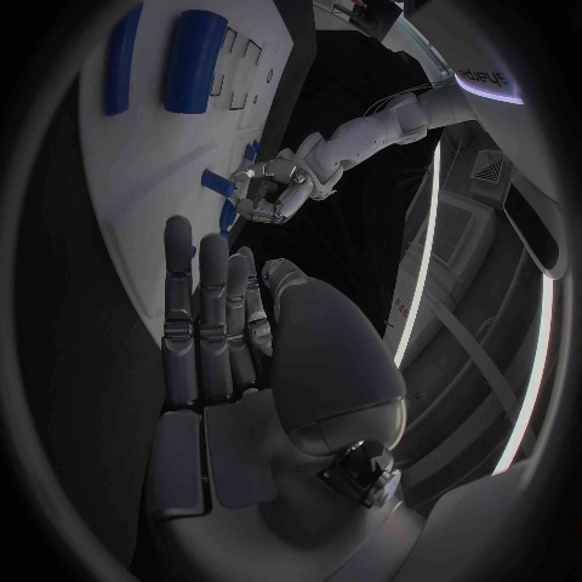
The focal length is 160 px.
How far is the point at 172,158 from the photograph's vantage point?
11.1 cm

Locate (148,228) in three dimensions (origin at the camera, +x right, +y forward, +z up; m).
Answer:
(-0.109, 0.099, 0.040)

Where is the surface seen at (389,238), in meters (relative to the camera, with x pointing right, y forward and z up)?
(0.732, 0.996, 0.301)

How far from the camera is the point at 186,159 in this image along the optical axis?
126mm

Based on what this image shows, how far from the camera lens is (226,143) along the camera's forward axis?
0.19 m

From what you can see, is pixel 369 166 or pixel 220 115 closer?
pixel 220 115

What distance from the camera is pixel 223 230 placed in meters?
0.32

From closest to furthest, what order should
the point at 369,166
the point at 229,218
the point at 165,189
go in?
the point at 165,189 < the point at 229,218 < the point at 369,166

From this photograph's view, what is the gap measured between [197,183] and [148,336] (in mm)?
171

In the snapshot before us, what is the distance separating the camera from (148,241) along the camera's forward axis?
0.342 feet

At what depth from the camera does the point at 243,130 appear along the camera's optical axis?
21.3 cm

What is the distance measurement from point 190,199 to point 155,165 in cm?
5.5

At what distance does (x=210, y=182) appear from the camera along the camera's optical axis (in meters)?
0.16

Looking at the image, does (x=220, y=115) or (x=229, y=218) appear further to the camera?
(x=229, y=218)

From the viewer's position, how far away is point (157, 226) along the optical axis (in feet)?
0.36

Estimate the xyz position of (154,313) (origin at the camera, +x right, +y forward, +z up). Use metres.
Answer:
(-0.145, 0.146, -0.019)

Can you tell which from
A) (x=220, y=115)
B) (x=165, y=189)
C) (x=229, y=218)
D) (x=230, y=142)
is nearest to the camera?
(x=165, y=189)

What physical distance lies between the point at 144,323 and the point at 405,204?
1548mm

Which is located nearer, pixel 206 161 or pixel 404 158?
pixel 206 161

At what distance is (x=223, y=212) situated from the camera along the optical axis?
290 millimetres

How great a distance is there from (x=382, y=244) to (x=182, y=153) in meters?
1.14

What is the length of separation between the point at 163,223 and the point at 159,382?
0.836ft

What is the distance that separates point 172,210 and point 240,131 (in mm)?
173
